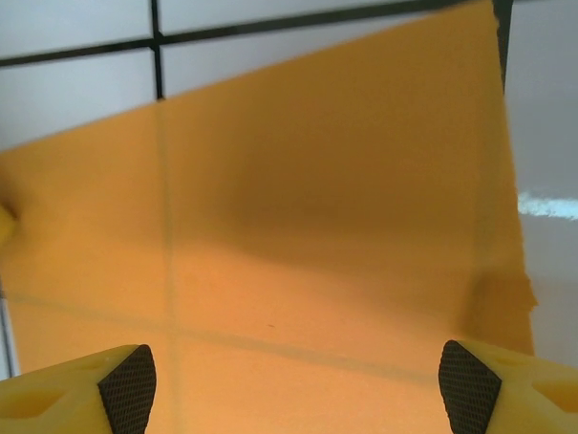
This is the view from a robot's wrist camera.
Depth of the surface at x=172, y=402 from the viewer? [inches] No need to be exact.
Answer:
6 inches
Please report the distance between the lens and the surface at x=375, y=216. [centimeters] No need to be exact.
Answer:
11 centimeters
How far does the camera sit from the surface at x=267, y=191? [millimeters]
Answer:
117 millimeters
